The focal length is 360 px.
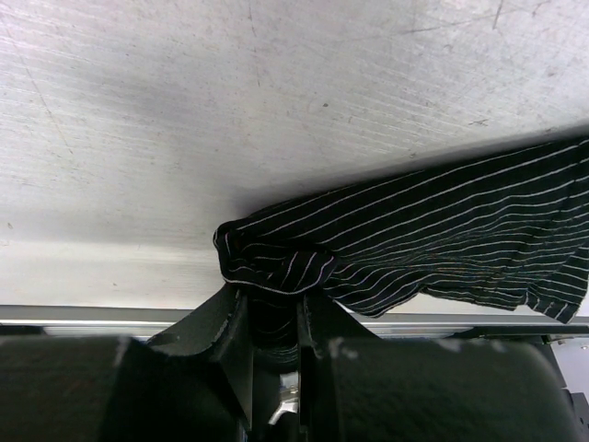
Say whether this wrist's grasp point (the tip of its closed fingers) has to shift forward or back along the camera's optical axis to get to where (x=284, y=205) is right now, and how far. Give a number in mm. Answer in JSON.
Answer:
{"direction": "back", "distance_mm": 25}

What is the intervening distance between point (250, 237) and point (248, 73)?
62 millimetres

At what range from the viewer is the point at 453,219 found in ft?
0.414

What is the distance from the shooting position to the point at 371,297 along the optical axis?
17.2 cm

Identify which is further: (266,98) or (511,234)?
(511,234)

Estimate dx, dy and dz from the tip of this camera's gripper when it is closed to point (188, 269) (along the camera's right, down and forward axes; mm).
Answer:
(-46, 4, 27)

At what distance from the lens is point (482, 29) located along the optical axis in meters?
0.076

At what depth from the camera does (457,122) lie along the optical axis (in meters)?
0.101

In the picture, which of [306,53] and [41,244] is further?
[41,244]

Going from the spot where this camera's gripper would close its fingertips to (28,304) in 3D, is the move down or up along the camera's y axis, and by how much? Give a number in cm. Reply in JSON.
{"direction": "down", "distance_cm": 2.7}

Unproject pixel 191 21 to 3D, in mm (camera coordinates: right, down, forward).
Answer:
(-19, -39, 69)

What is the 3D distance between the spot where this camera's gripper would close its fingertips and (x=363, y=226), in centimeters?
4.1

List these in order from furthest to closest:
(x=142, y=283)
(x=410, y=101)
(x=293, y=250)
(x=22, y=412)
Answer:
(x=142, y=283) → (x=293, y=250) → (x=410, y=101) → (x=22, y=412)

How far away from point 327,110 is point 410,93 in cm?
2.1

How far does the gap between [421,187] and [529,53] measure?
0.047 meters

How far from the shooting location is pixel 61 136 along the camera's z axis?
9.2 cm

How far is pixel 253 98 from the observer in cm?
8.7

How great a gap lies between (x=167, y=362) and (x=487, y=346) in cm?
3.5

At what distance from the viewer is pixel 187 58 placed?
76mm

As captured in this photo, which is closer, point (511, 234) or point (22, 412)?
point (22, 412)

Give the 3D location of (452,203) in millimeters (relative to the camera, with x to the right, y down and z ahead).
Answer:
(53, -7, 121)

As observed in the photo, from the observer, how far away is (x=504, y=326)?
38.9cm

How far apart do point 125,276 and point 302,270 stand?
0.325ft

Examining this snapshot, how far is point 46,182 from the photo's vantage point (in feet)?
0.354

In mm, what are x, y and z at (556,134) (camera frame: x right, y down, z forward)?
(81, -28, 109)

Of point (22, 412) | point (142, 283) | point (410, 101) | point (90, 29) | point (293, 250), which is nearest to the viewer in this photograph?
point (22, 412)
